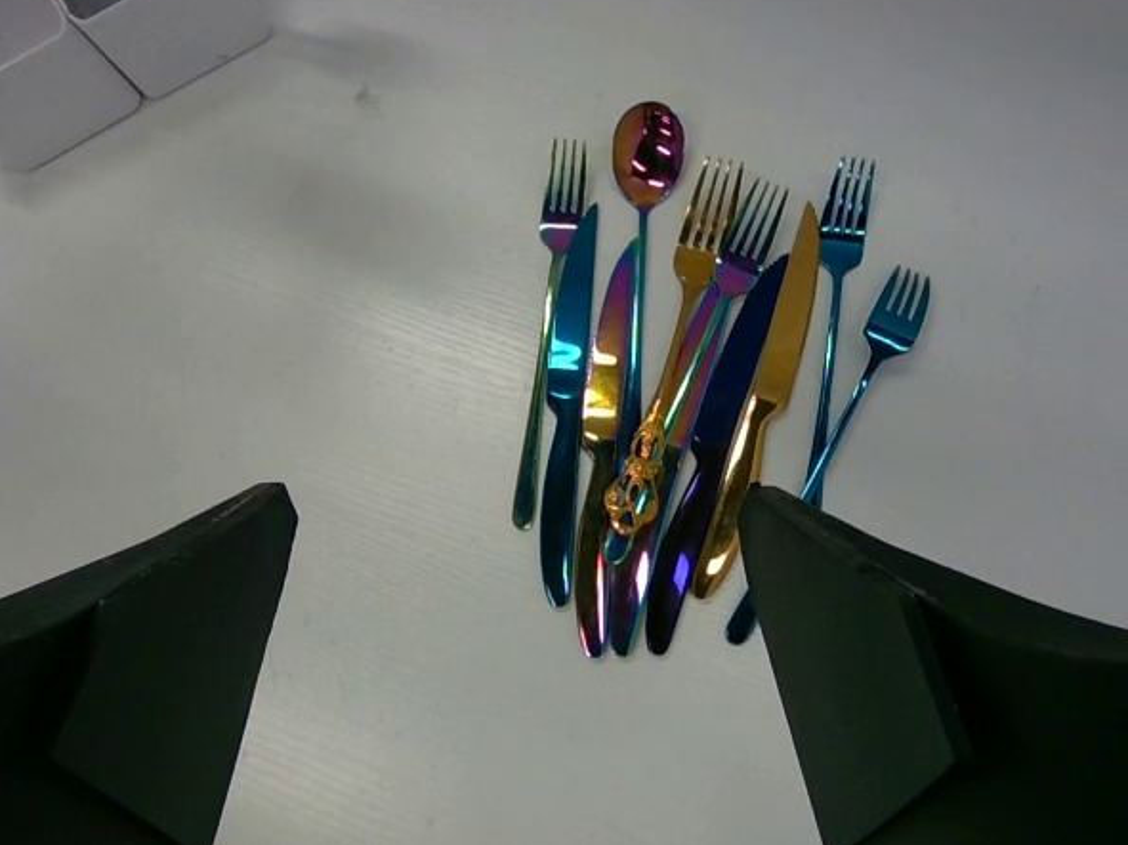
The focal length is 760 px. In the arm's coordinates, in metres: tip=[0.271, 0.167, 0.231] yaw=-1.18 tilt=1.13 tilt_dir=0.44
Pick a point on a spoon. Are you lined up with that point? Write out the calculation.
Spoon: pixel (649, 147)
Where the gripper would land if lowered straight down: (569, 565)
Error right in the image ≈ 0.049 m
Error up in the image ≈ 0.214 m
Image right, in the arm's axes = (cos(yaw), sin(yaw)) = (cos(-1.18), sin(-1.18)) = (0.381, -0.925)
Image up, in the arm's axes = (-sin(yaw), cos(yaw)) = (0.925, 0.381)
Move = error right × image right + error up × image up = 0.049 × (0.381, -0.925) + 0.214 × (0.925, 0.381) = (0.217, 0.036) m
Target = tip + move = (0.271, 0.167) + (0.217, 0.036) = (0.488, 0.203) m
Distance to move = √(0.217² + 0.036²) = 0.220 m
Lined up (within 0.02 m)? 0.220 ≥ 0.02, so no
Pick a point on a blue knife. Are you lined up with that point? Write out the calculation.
Blue knife: pixel (571, 351)
Where the gripper would land if lowered straight down: (569, 565)
Error right in the image ≈ 0.004 m
Error up in the image ≈ 0.109 m
Image right, in the arm's axes = (cos(yaw), sin(yaw)) = (cos(-1.18), sin(-1.18)) = (0.381, -0.925)
Image up, in the arm's axes = (-sin(yaw), cos(yaw)) = (0.925, 0.381)
Move = error right × image right + error up × image up = 0.004 × (0.381, -0.925) + 0.109 × (0.925, 0.381) = (0.102, 0.038) m
Target = tip + move = (0.271, 0.167) + (0.102, 0.038) = (0.373, 0.205) m
Distance to move = √(0.102² + 0.038²) = 0.109 m
Lined up (within 0.02 m)? 0.109 ≥ 0.02, so no
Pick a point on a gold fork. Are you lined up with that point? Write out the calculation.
Gold fork: pixel (709, 208)
Where the gripper would land if lowered straight down: (569, 565)
Error right in the image ≈ 0.080 m
Error up in the image ≈ 0.187 m
Image right, in the arm's axes = (cos(yaw), sin(yaw)) = (cos(-1.18), sin(-1.18)) = (0.381, -0.925)
Image up, in the arm's axes = (-sin(yaw), cos(yaw)) = (0.925, 0.381)
Move = error right × image right + error up × image up = 0.080 × (0.381, -0.925) + 0.187 × (0.925, 0.381) = (0.203, -0.003) m
Target = tip + move = (0.271, 0.167) + (0.203, -0.003) = (0.474, 0.164) m
Distance to move = √(0.203² + (-0.003)²) = 0.203 m
Lined up (within 0.02 m)? 0.203 ≥ 0.02, so no
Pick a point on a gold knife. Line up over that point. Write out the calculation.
Gold knife: pixel (775, 370)
Where the gripper would land if lowered straight down: (569, 565)
Error right in the image ≈ 0.106 m
Error up in the image ≈ 0.094 m
Image right, in the arm's axes = (cos(yaw), sin(yaw)) = (cos(-1.18), sin(-1.18)) = (0.381, -0.925)
Image up, in the arm's axes = (-sin(yaw), cos(yaw)) = (0.925, 0.381)
Move = error right × image right + error up × image up = 0.106 × (0.381, -0.925) + 0.094 × (0.925, 0.381) = (0.127, -0.062) m
Target = tip + move = (0.271, 0.167) + (0.127, -0.062) = (0.398, 0.105) m
Distance to move = √(0.127² + (-0.062)²) = 0.141 m
Lined up to begin with (within 0.02 m)? 0.141 ≥ 0.02, so no
